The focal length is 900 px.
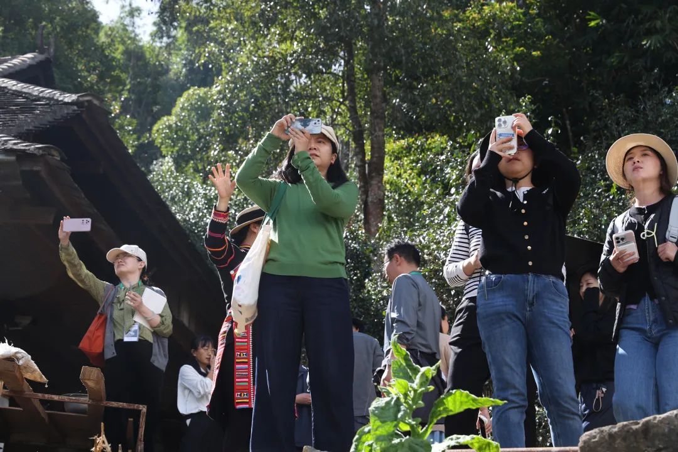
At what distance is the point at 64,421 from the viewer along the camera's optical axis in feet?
23.2

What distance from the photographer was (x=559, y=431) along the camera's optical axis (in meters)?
4.26

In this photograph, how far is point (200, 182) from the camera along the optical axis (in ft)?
71.7

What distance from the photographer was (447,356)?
6.80 metres

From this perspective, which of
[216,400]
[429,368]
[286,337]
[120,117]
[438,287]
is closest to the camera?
[429,368]

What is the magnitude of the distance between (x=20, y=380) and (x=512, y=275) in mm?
3821

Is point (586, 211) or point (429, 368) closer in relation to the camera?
point (429, 368)

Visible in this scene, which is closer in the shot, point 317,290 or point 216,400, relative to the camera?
point 317,290

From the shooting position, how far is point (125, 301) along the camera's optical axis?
706 cm

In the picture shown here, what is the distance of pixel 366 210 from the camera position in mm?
15688

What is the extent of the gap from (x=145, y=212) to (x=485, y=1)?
1233cm

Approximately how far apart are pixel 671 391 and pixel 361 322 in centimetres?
417

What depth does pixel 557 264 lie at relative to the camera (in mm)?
4527

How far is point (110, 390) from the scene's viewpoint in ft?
22.8

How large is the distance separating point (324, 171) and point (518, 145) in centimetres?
108

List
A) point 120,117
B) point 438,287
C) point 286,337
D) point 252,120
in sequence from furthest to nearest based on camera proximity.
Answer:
point 120,117
point 252,120
point 438,287
point 286,337

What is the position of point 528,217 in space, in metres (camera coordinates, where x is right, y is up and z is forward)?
(0.96, 0.04, 4.56)

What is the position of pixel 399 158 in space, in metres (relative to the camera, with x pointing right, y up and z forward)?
(1.22, 1.36, 18.14)

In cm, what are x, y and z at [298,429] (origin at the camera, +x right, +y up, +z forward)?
(-32, -160, 711)

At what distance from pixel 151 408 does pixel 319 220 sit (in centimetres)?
317

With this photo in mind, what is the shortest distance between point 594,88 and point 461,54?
179 inches

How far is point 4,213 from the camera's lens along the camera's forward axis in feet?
25.8

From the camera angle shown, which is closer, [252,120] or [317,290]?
[317,290]
